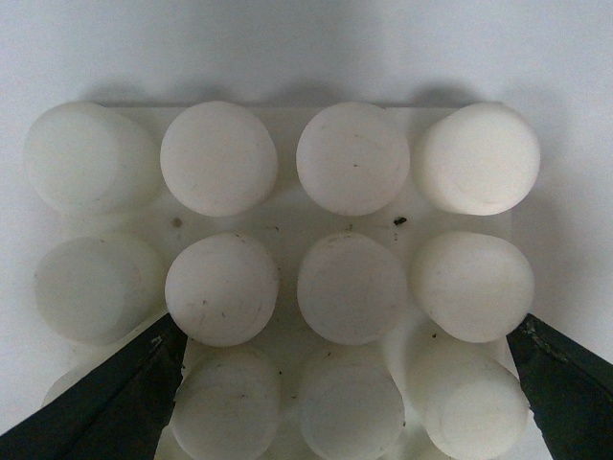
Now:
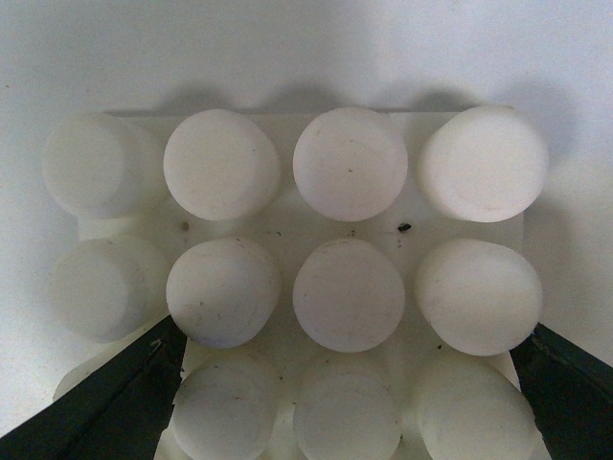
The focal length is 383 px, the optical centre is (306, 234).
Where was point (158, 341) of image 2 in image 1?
on the gripper
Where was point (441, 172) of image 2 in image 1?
moved
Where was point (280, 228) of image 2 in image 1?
moved
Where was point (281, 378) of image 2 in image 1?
moved
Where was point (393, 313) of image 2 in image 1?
moved
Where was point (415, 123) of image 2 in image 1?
moved
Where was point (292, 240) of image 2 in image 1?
moved
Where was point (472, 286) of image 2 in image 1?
moved
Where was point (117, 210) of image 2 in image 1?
moved
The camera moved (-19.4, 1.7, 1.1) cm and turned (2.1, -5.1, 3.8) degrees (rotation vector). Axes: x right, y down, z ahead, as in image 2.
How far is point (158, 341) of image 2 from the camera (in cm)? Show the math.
In image 1: it moves with the camera, so can't triangulate
Estimated depth ≈ 8.3 cm
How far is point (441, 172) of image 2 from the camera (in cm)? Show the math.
In image 1: it moved, so can't triangulate
Estimated depth ≈ 8.2 cm
